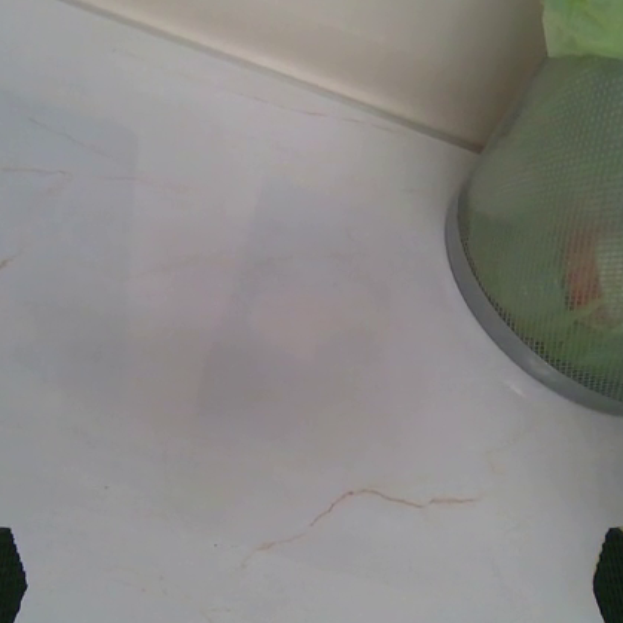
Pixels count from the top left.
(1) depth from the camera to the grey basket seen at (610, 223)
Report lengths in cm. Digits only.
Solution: 27.4
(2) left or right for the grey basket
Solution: right
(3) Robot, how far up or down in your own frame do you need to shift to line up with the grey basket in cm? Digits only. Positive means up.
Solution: 0.3
